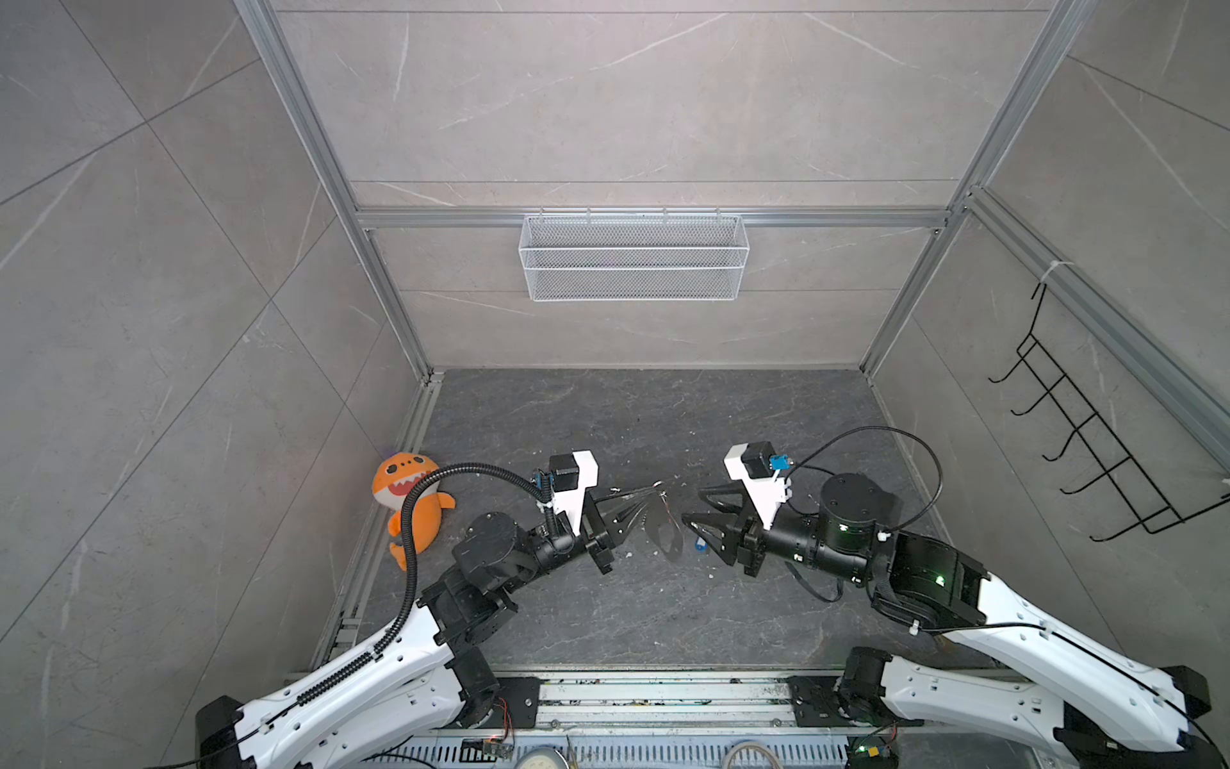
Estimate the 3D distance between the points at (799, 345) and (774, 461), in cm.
81.5
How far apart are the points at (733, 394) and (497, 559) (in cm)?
84.4
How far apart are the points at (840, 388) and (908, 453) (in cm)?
21.8
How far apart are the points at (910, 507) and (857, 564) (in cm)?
62.6
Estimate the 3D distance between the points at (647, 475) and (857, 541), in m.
0.62
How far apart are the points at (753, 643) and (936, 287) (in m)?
0.85
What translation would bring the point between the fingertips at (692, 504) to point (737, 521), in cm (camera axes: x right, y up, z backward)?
3.8, -0.3, 8.0
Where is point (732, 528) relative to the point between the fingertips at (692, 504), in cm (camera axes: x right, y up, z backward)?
3.3, -1.0, 8.2
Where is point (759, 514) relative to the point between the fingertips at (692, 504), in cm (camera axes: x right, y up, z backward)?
6.1, 0.6, 8.5
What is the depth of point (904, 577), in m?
0.45
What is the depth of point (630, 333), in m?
1.18
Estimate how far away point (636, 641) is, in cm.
81.2
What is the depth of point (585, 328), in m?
1.17
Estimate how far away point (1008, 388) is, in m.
0.83
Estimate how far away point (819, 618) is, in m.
0.84
